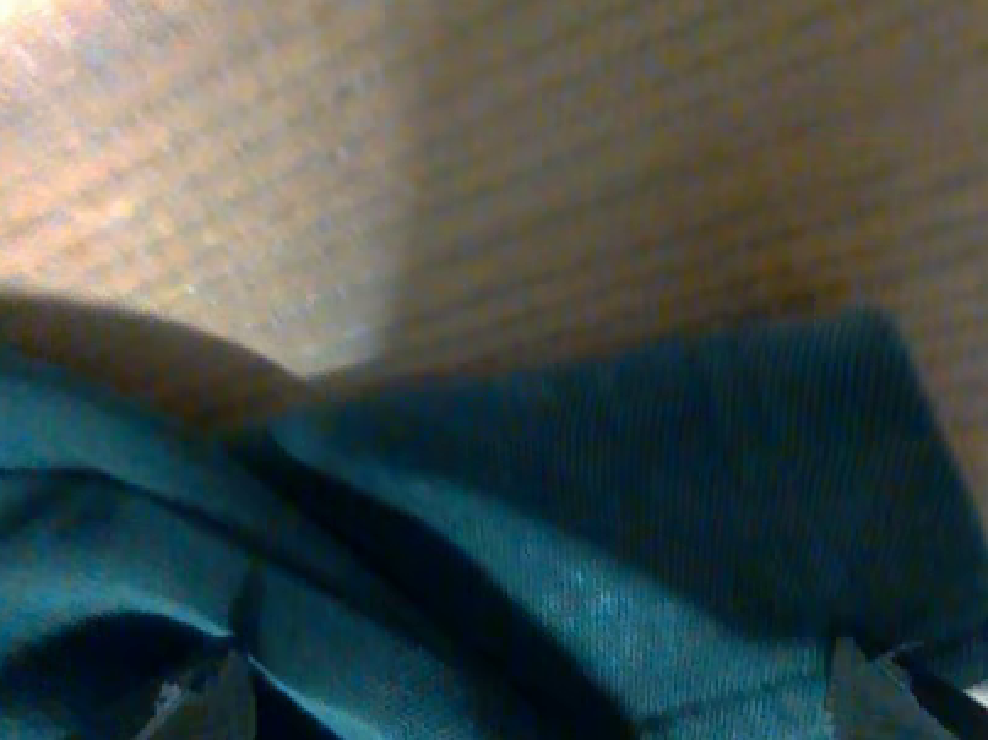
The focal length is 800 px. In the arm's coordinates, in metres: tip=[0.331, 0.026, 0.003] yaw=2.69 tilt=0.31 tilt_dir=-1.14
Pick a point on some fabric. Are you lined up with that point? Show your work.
Fabric: at (533, 569)
Spot straight below the gripper: (554, 651)
Gap right in the picture: about -0.003 m
Gap up in the picture: about 0.011 m
Picture right, in the arm's axes = (cos(yaw), sin(yaw)) = (cos(2.69), sin(2.69)) = (-0.900, 0.436)
Picture up, in the arm's axes = (-sin(yaw), cos(yaw)) = (-0.436, -0.900)
Move = gap right * picture right + gap up * picture up = -0.003 * (-0.900, 0.436) + 0.011 * (-0.436, -0.900) = (-0.002, -0.011) m
Target = tip + move = (0.331, 0.026) + (-0.002, -0.011) = (0.329, 0.015) m
Length of the move = sqrt((-0.002)^2 + (-0.011)^2) = 0.011 m
Lined up (within 0.02 m)? 0.011 < 0.02, so yes
